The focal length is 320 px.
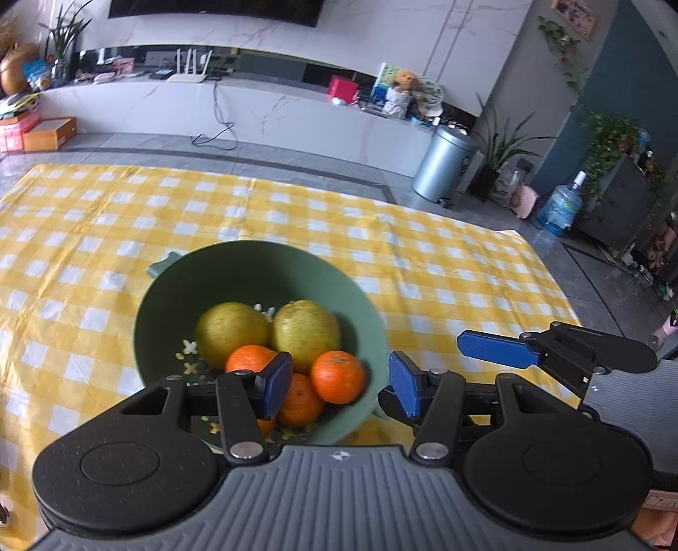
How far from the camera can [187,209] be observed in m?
0.41

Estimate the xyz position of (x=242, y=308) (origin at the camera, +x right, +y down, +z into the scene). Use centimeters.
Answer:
(-8.3, 2.1, 25.8)

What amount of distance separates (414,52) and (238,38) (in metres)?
1.01

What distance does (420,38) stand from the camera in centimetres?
139.4

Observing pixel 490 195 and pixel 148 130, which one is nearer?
pixel 148 130

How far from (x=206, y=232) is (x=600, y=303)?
7.708 ft

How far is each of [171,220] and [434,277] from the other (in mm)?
396

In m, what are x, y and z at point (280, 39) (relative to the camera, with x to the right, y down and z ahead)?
(-0.331, -1.342, 1.340)

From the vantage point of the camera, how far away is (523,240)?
70.6cm

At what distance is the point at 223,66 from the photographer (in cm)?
138.7

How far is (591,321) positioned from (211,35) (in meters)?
2.73

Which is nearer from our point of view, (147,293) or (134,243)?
(147,293)

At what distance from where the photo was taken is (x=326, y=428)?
228mm

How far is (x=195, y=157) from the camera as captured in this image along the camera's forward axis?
4.265ft

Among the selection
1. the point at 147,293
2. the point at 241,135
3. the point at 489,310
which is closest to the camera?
the point at 147,293

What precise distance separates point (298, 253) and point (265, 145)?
1497 mm

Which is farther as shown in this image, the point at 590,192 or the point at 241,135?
the point at 590,192

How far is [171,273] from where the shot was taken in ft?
0.78

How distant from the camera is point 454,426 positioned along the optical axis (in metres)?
0.07

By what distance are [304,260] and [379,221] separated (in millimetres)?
269

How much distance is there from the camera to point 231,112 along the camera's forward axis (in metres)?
1.39

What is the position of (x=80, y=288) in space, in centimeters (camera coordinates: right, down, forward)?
(-29.5, 0.5, 27.0)

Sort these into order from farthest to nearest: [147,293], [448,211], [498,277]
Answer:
[448,211], [498,277], [147,293]
